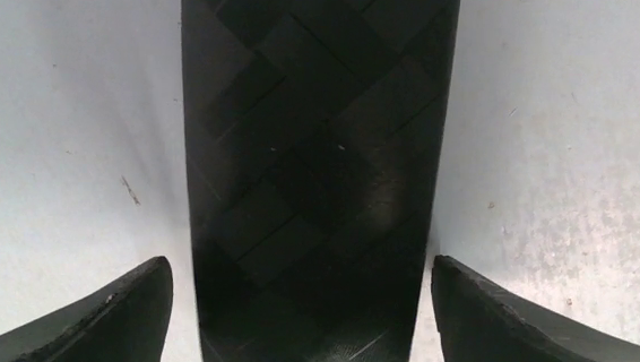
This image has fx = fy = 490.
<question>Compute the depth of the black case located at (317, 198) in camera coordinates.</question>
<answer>~4.4 inches</answer>
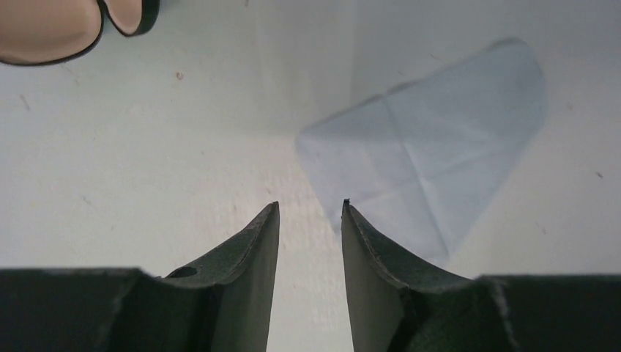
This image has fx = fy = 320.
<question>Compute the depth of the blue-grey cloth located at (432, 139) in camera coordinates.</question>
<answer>~7.1 inches</answer>
